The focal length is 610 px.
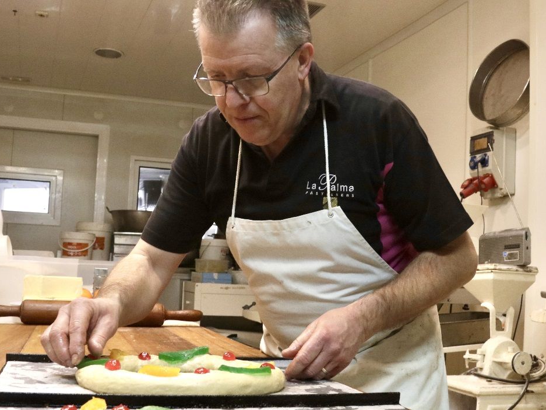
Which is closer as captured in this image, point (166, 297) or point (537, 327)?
point (537, 327)

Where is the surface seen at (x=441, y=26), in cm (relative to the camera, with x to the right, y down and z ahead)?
(107, -113, 393)

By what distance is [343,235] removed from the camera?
1.31 meters

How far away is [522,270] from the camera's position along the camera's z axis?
241 centimetres

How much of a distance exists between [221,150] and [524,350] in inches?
73.7

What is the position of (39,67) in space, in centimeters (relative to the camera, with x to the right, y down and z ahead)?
(-203, -119, 529)

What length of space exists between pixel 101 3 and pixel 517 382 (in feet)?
10.7

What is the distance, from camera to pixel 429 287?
4.15 feet

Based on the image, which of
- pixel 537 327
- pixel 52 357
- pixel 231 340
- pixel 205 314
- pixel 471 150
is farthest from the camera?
pixel 205 314

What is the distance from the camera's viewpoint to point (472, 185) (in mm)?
3322

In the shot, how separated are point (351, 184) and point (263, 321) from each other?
42cm

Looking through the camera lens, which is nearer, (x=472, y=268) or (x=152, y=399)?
(x=152, y=399)

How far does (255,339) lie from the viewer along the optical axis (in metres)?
4.33

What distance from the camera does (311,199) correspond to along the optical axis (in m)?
1.35

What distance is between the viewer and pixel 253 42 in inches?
46.9

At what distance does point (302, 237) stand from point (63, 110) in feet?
17.0

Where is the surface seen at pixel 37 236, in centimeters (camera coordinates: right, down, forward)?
(-227, 30, 585)

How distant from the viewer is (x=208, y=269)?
16.6 feet

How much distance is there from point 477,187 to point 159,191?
3722 mm

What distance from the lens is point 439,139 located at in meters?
3.93

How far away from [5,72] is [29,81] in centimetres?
29

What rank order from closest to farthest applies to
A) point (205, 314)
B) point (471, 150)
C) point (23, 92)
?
point (471, 150), point (205, 314), point (23, 92)
